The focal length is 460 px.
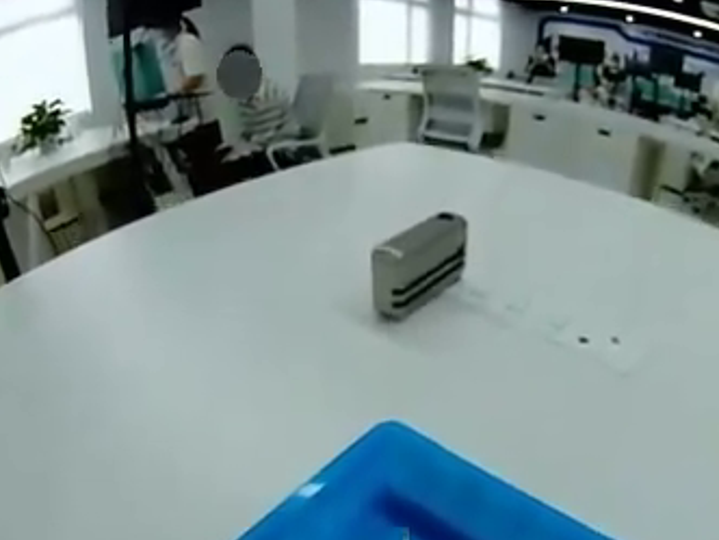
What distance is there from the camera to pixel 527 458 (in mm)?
259

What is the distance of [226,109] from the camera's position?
230.0 cm

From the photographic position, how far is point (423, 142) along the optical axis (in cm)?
298.8

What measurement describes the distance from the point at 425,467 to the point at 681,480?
7.26 inches

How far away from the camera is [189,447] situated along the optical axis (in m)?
0.278

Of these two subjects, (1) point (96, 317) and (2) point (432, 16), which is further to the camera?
(2) point (432, 16)

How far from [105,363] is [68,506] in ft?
0.517

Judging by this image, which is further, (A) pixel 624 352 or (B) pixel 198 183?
(B) pixel 198 183

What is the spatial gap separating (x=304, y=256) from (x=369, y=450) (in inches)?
13.48

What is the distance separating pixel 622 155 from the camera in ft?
6.848

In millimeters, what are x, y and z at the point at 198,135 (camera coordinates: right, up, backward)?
(-896, 772, -2381)

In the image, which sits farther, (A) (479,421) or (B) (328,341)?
(B) (328,341)

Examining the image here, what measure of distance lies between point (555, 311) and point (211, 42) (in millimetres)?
4669

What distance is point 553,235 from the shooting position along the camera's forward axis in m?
0.586

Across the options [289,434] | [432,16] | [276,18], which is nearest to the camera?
[289,434]

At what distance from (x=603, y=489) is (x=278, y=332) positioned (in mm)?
288

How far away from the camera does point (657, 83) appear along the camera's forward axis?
4032mm

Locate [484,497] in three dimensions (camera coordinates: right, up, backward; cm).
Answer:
(5.9, -10.6, -19.1)

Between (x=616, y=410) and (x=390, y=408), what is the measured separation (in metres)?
0.170

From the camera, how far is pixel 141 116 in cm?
212.1

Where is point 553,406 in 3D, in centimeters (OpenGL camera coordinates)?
(14.0, -9.6, -30.0)

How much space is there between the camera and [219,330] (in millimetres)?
405

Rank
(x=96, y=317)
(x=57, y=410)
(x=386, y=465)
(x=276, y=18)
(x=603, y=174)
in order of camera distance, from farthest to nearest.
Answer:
(x=276, y=18) → (x=603, y=174) → (x=96, y=317) → (x=57, y=410) → (x=386, y=465)
